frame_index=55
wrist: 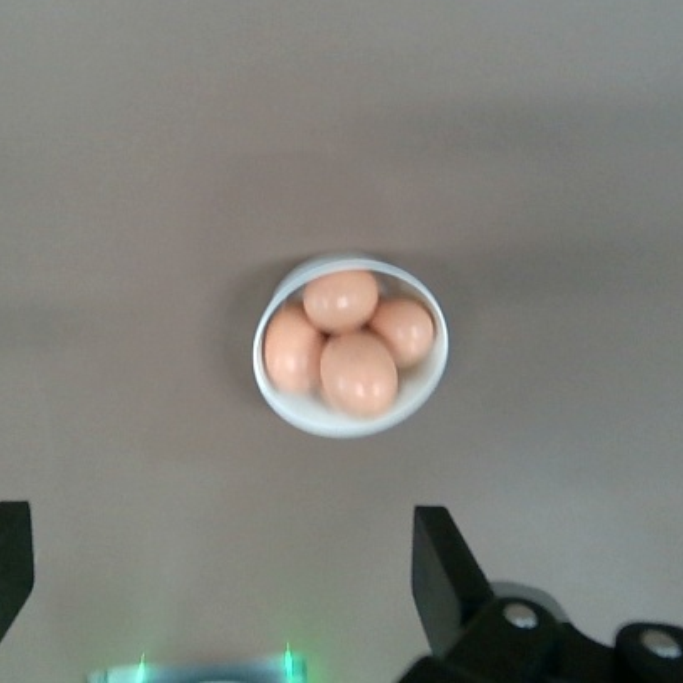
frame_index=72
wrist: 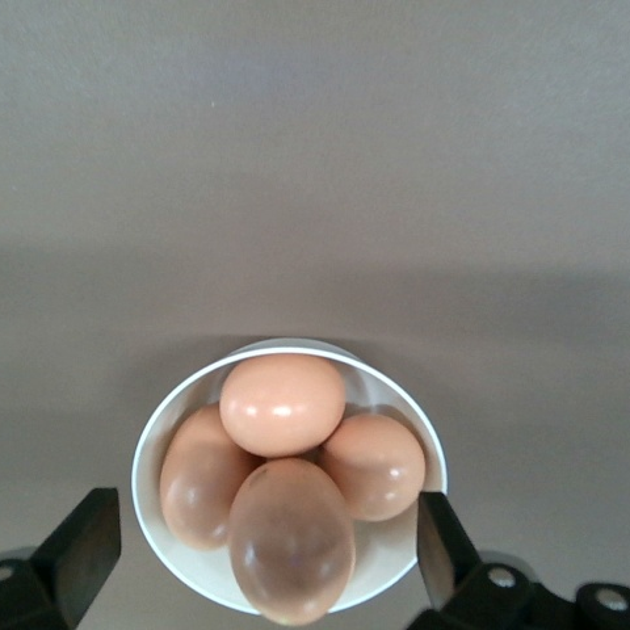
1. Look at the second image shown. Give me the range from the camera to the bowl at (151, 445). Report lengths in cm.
Roughly 20cm.
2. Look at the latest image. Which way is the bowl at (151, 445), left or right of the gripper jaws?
Pretty sure it's left.
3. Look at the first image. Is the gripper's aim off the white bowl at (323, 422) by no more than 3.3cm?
no
